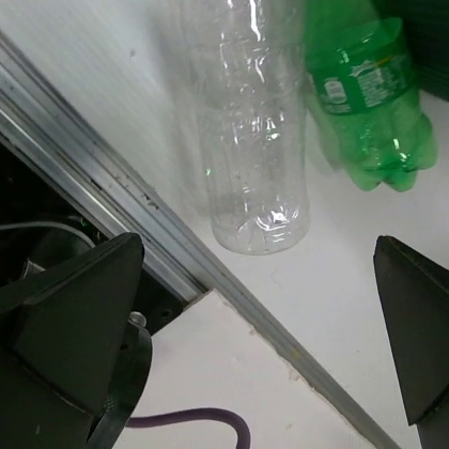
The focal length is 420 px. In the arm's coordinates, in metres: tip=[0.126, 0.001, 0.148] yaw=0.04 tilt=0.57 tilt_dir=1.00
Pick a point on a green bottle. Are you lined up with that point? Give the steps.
Green bottle: pixel (358, 61)
Where the gripper would land: (198, 150)
Error right in the picture ≈ 0.083 m
Error up in the picture ≈ 0.050 m
Picture right, in the arm's axes = (cos(yaw), sin(yaw)) = (cos(0.04), sin(0.04)) = (0.999, 0.040)
Picture up, in the arm's axes = (-sin(yaw), cos(yaw)) = (-0.040, 0.999)
Move = error right × picture right + error up × picture up = 0.083 × (0.999, 0.040) + 0.050 × (-0.040, 0.999) = (0.081, 0.053) m
Target = tip + move = (0.126, 0.001) + (0.081, 0.053) = (0.207, 0.054) m
Length of the move = √(0.081² + 0.053²) = 0.097 m
Lined up (within 0.02 m)? 0.097 ≥ 0.02, so no
